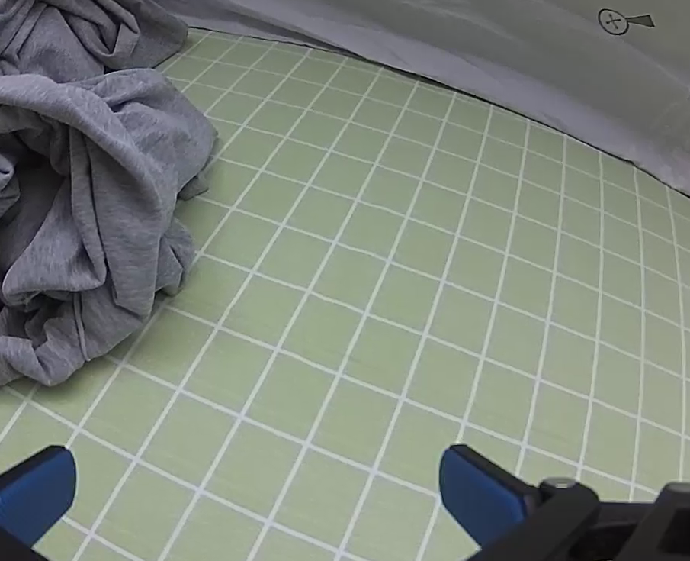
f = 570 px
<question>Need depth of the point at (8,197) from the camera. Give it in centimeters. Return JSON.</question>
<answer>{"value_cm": 27}</answer>
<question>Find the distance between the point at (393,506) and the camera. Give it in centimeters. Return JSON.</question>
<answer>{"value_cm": 28}</answer>
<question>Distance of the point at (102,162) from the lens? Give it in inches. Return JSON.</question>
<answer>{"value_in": 11}</answer>
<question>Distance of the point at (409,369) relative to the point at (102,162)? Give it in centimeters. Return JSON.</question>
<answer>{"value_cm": 21}</answer>
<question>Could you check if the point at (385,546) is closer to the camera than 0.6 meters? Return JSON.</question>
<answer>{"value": true}</answer>
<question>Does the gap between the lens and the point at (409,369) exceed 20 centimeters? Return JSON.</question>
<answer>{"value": true}</answer>
